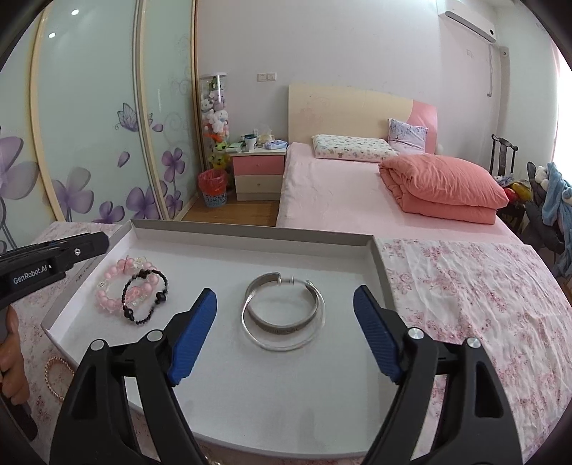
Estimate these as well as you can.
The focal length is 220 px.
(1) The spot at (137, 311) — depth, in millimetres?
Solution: Roughly 179 millimetres
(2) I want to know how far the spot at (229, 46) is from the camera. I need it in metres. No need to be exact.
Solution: Roughly 1.47 metres
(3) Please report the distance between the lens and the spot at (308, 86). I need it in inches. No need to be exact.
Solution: Roughly 65 inches
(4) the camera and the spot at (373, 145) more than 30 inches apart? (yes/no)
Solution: Yes
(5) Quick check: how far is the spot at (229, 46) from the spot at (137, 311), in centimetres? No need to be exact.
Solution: Roughly 226 centimetres
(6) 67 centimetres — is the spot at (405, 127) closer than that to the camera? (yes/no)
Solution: No
